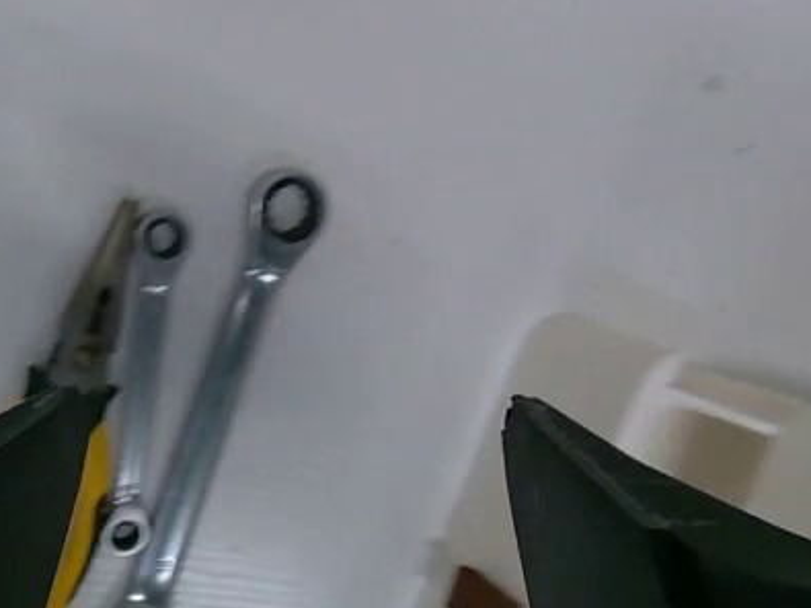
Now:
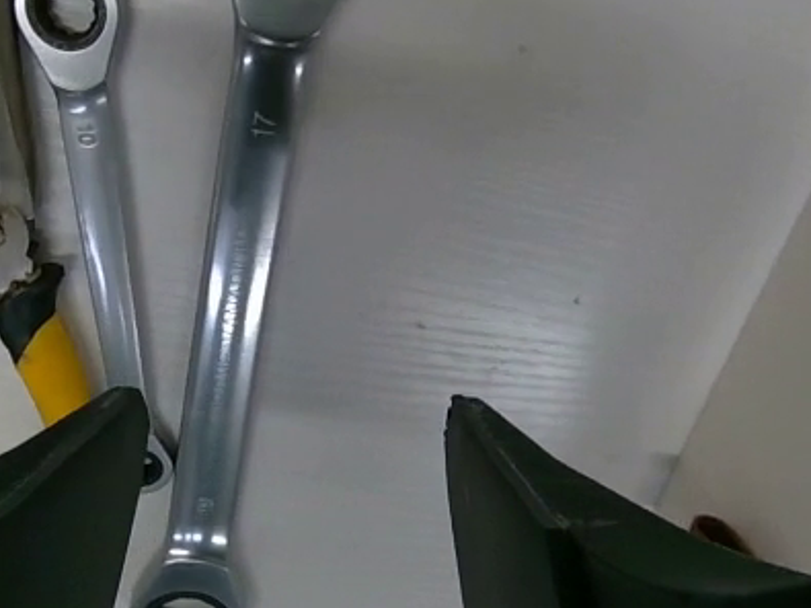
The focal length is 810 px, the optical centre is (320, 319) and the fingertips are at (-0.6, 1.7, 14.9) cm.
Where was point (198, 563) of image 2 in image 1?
out of view
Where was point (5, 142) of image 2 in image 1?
[112, 305]
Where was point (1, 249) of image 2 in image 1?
[89, 371]
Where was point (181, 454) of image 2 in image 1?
[155, 525]
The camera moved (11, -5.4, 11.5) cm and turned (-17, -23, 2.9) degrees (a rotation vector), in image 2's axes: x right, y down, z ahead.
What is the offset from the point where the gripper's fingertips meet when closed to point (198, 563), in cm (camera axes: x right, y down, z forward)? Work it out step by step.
Match in image 1: out of view, so can't triangulate
Depth ≈ 23.9 cm
Right of the camera = (x - centre x) × depth / focal length = (198 - 320) × 23.9 / 810 = -3.6 cm
Down from the camera = (y - centre y) × depth / focal length = (563 - 319) × 23.9 / 810 = 7.2 cm
Offset = (right, down, depth) - fingertips = (-3.6, 7.2, 23.9) - (-0.6, 1.7, 14.9) = (-3.0, 5.5, 9.0) cm
Between the fingers? no
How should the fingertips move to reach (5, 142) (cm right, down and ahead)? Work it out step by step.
Match in image 1: (112, 305)
Lens distortion: small
Corrected for the turn = (112, 305) rotated by (17, 23, -2.9) degrees = (436, 58)
Shift in x = 436 - 5 = 431 px
Pixels from centre = 436 - 320 = 116 px
Depth = (focal length × move right - pixels from centre × move ahead) / shift = (810 × 11 - 116 × 11.5) / 431 = (8910 - 1334) / 431 = 7576 / 431 = 17.6 cm
Right of the camera = (x - centre x) × depth / focal length = (5 - 320) × 17.6 / 810 = -6.8 cm
Down from the camera = (y - centre y) × depth / focal length = (142 - 319) × 17.6 / 810 = -3.8 cm
Offset = (right, down, depth) - fingertips = (-6.8, -3.8, 17.6) - (-0.6, 1.7, 14.9) = (-6.2, -5.5, 2.7) cm
Between the fingers? no
